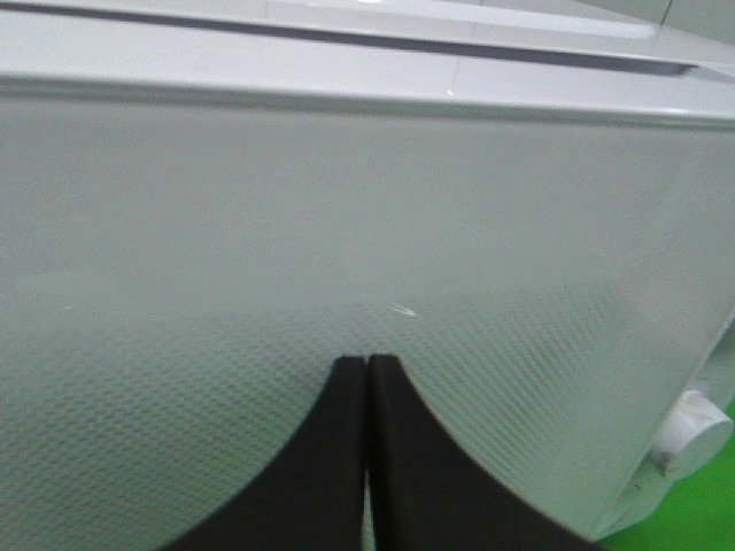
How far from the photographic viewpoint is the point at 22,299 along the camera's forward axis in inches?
3.58

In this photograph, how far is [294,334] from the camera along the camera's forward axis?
0.113m

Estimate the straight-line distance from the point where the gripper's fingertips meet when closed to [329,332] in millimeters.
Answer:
17

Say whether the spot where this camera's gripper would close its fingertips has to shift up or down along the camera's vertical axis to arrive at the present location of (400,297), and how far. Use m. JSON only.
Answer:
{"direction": "up", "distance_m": 0.022}

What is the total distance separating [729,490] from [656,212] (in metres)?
0.313

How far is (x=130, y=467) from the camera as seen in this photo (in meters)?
0.114

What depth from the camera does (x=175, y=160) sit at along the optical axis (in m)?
0.089

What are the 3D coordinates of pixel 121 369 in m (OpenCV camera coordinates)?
(-0.044, 0.021, 0.103)

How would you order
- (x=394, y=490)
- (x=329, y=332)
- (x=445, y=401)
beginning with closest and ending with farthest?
1. (x=394, y=490)
2. (x=329, y=332)
3. (x=445, y=401)

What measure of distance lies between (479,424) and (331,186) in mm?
85

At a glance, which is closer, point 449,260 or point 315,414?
point 315,414

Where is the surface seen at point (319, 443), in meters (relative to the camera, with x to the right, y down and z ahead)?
(-0.007, 0.028, 0.083)

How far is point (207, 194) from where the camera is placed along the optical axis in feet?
0.306

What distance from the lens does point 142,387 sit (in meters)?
0.106

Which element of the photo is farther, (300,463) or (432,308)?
(432,308)

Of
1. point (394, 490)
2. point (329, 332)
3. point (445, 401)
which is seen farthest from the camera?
point (445, 401)

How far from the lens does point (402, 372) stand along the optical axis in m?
0.108

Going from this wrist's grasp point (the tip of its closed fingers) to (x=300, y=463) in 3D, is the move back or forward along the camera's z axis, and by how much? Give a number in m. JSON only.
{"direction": "back", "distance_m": 0.043}

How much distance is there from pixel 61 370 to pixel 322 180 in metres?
0.056

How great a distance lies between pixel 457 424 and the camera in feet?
0.483

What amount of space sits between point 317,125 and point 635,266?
0.093 metres

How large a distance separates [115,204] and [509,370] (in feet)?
0.332

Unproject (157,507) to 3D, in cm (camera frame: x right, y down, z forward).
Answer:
(-4.4, 5.5, 12.2)

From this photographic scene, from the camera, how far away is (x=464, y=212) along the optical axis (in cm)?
11.4

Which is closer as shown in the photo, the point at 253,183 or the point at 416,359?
the point at 253,183

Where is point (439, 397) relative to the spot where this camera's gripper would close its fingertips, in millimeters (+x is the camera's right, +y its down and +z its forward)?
(18, 4, 18)

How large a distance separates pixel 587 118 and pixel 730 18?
40.8 centimetres
